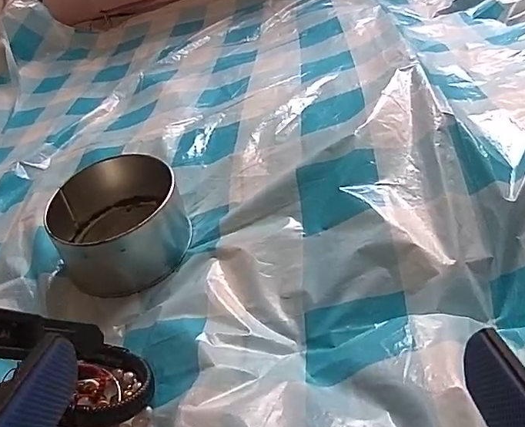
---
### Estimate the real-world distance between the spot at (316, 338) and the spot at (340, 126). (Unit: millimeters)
roughly 177mm

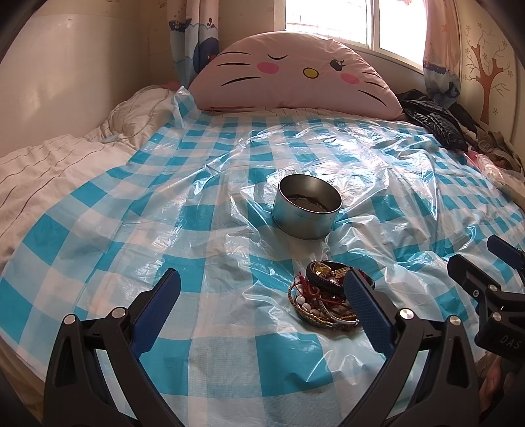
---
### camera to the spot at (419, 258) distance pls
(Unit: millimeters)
roughly 225mm

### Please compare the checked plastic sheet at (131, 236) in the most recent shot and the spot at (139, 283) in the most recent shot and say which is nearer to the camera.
the spot at (139, 283) in the most recent shot

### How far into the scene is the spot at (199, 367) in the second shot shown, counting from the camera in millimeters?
roughly 121mm

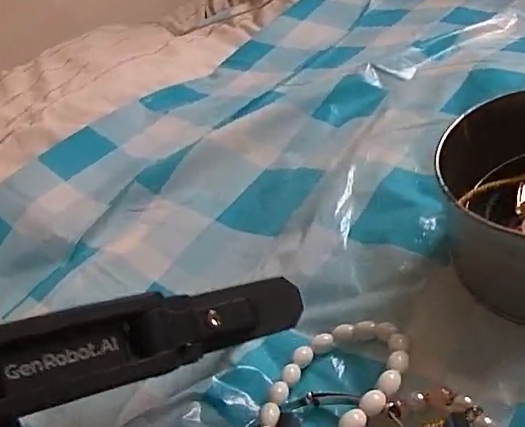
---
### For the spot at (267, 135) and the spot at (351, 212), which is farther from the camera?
the spot at (267, 135)

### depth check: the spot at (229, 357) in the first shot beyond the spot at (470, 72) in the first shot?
no

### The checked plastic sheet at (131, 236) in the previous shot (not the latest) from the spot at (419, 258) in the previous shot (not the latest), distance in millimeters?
roughly 406mm

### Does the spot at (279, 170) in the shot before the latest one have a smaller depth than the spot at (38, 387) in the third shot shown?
no

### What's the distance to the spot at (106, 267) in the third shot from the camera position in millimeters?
roughly 299mm

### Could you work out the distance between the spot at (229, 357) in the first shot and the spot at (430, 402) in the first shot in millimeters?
roughly 105mm

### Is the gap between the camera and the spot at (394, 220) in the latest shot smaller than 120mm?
no

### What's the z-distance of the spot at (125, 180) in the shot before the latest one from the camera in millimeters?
roughly 315mm

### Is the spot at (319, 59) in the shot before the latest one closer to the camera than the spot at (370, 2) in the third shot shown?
no

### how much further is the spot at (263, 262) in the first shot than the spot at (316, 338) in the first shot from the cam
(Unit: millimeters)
roughly 49mm

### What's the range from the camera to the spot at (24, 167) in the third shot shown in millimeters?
roughly 370mm

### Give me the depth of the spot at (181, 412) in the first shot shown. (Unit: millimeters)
roughly 204mm

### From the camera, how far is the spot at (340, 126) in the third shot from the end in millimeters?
roughly 354mm

